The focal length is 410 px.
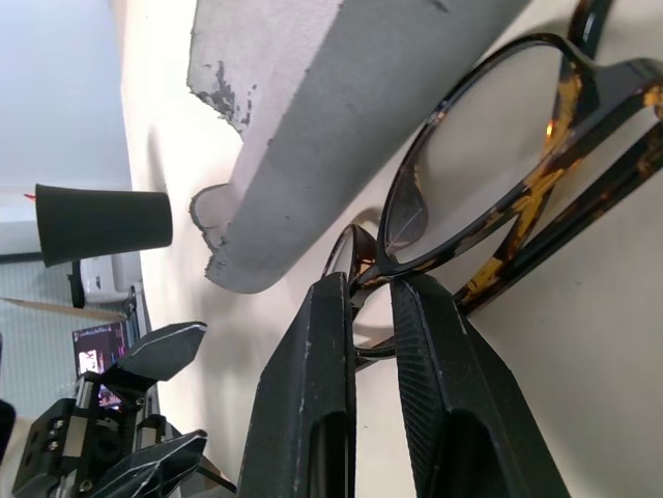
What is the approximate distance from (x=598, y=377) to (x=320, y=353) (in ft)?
0.184

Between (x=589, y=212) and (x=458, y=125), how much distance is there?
0.040 meters

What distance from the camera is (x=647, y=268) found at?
69 mm

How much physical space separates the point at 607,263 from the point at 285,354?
6.1cm

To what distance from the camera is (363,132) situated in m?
0.103

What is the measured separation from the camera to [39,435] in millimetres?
212

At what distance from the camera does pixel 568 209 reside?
7.2cm

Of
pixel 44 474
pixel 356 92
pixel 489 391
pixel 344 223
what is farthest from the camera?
pixel 44 474

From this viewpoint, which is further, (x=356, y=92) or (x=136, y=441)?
(x=136, y=441)

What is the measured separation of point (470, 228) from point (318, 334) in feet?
0.117

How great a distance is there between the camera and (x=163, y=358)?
0.228 m

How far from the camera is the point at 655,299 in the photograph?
7.0 centimetres

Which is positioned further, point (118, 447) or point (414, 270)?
point (118, 447)

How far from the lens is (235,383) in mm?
308

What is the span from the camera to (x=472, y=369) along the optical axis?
6.5 cm

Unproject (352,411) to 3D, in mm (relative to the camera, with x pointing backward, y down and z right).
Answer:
(-60, 24, 4)

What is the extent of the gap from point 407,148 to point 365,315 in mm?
52

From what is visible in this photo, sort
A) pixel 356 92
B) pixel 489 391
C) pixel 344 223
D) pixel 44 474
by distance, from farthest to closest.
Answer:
pixel 44 474
pixel 344 223
pixel 356 92
pixel 489 391

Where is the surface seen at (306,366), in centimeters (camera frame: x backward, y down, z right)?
(-6.4, 1.8, -0.3)

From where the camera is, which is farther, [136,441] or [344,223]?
[136,441]

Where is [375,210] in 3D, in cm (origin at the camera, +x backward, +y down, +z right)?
(-12.5, -1.2, 1.5)

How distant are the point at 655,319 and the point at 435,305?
0.038m

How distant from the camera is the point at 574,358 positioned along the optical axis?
3.21 inches
